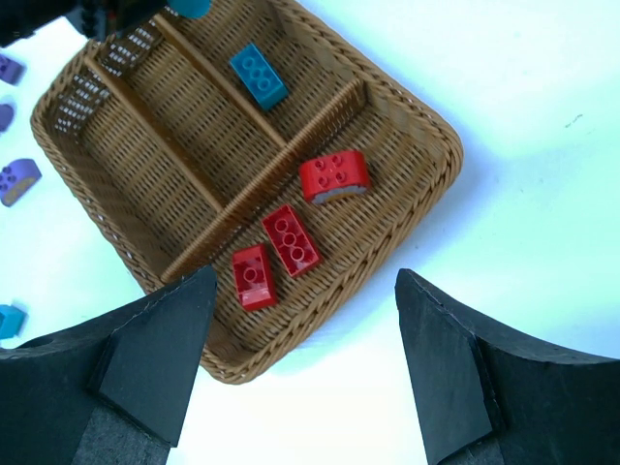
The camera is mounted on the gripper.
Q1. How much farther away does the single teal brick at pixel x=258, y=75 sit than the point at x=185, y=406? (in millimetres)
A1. 278 millimeters

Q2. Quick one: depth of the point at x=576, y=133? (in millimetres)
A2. 340 millimeters

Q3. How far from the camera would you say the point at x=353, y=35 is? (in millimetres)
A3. 409 millimeters

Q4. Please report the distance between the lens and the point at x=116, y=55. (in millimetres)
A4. 434 millimeters

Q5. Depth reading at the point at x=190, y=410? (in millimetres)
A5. 393 millimeters

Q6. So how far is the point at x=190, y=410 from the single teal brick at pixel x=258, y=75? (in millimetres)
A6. 356 millimeters

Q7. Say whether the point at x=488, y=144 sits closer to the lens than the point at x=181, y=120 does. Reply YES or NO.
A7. YES

